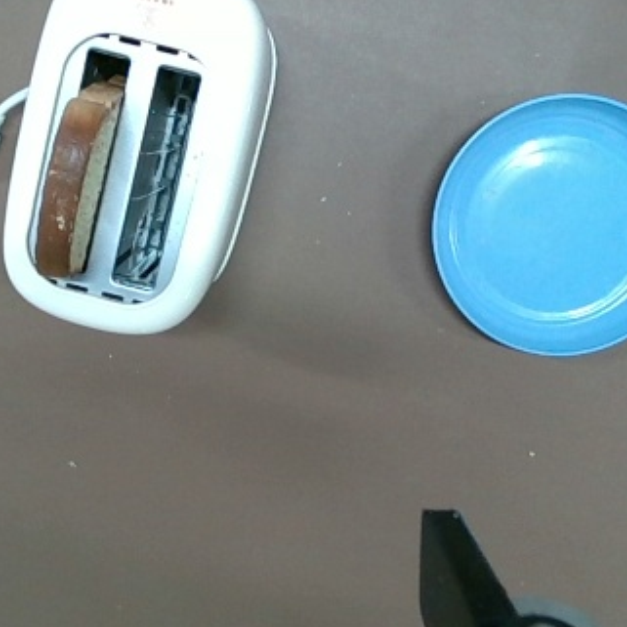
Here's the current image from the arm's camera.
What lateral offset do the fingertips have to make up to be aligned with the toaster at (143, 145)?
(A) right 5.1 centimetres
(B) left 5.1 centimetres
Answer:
B
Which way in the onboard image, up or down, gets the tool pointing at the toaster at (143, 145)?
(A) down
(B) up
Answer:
B
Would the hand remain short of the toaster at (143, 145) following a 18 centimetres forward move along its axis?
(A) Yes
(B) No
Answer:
A
